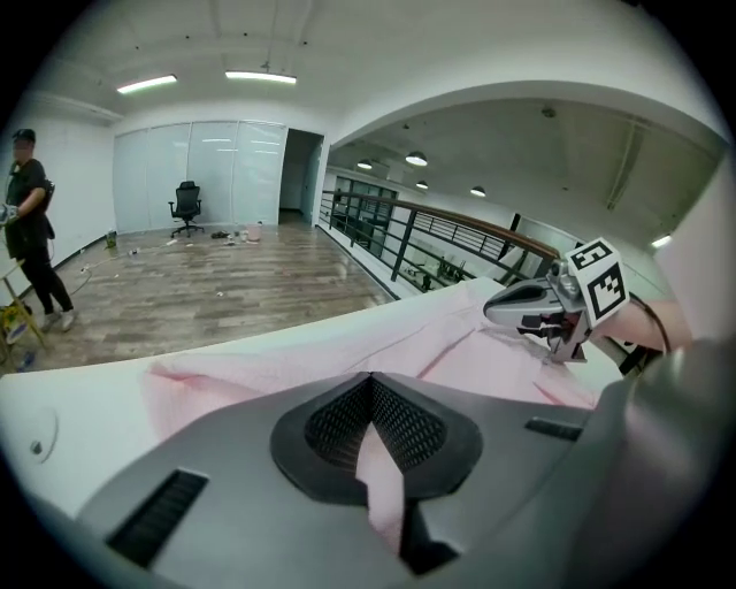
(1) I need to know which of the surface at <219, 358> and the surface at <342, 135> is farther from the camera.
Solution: the surface at <342, 135>
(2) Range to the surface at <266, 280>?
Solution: about 1.68 m
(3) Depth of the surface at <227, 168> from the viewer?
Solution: about 2.78 m
